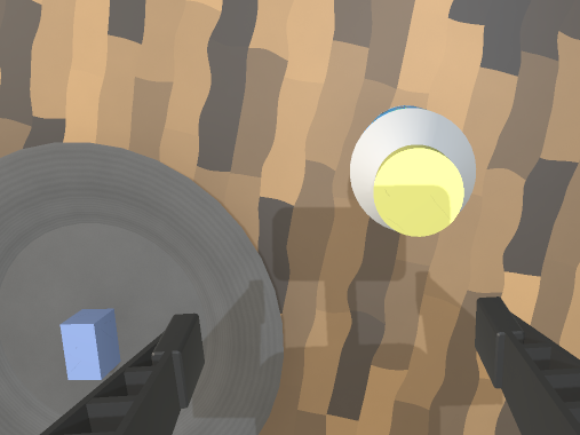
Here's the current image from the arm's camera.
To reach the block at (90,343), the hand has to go left.
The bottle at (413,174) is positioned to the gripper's right.
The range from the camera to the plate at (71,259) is 13.4 in.
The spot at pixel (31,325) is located 12.1 in from the end effector's fingertips.
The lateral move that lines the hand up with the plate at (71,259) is 7.2 in left.
